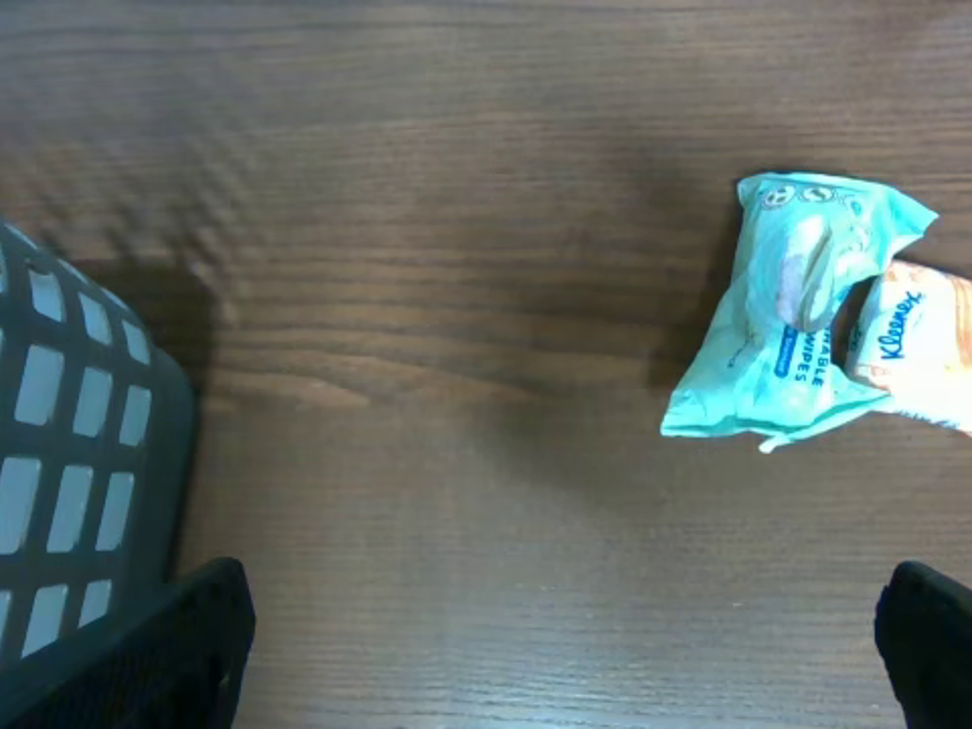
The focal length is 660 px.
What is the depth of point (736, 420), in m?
0.231
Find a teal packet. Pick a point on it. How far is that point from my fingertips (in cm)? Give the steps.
Where the fingertips would meet: at (552, 598), depth ~ 9.5 cm
Teal packet: at (827, 229), depth ~ 24.0 cm
Ahead = object depth - fingertip depth = 24.0 - 9.5 = 14.5 cm
Right of the fingertips ~ 9.9 cm
Down from the fingertips ~ -8.4 cm
Straight-line distance = sqrt(ahead**2 + right**2 + down**2) = sqrt(14.5**2 + 9.9**2 + (-8.4)**2) = 19.5 cm
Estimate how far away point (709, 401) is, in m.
0.230
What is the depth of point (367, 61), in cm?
32.6
